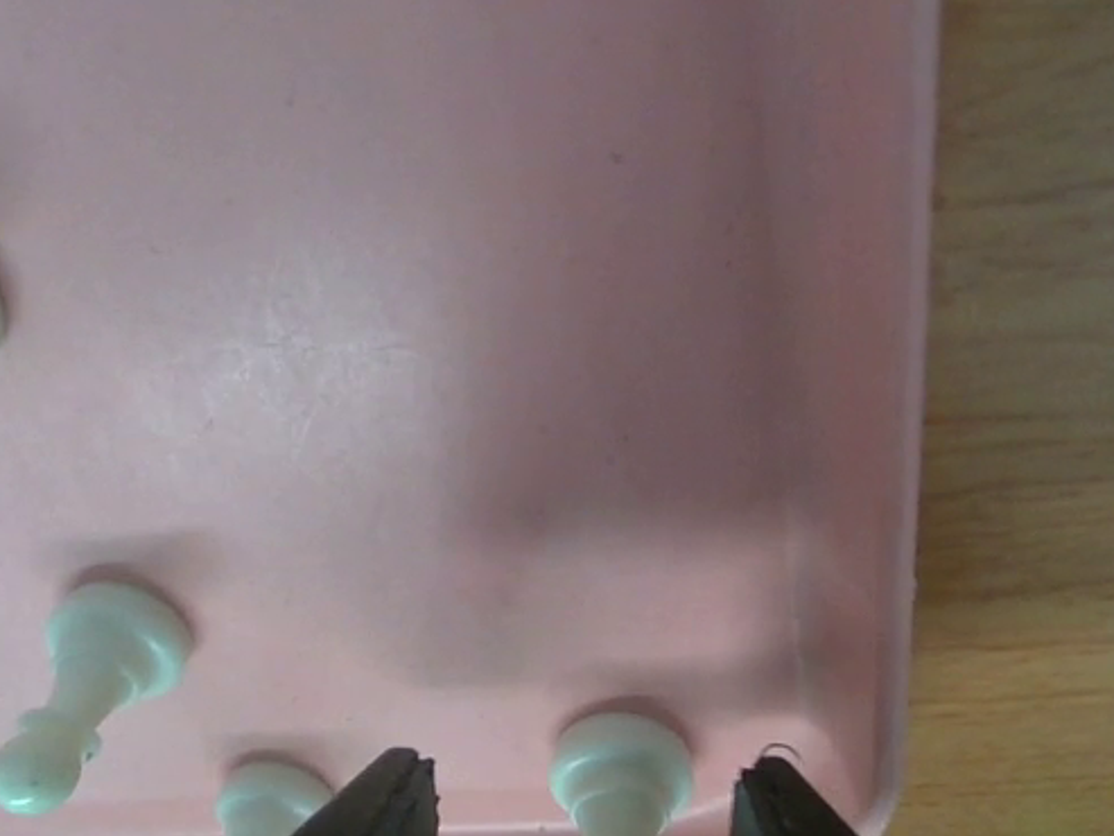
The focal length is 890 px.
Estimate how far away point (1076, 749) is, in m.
0.107
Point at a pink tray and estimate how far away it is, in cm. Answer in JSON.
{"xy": [464, 340], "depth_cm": 7.8}
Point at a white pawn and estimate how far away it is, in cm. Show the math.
Position in the image: (118, 640)
Edge pixels: (47, 812), (139, 591)
Size in the image = √((139 − 47)² + (812 − 591)²) = 239 px
Real size ≈ 2.4 cm
Distance from the camera = focal length × real size ÷ size in the image = 890 × 2.4 ÷ 239 = 8.9 cm
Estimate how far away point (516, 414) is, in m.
0.082
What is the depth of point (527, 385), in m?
0.080
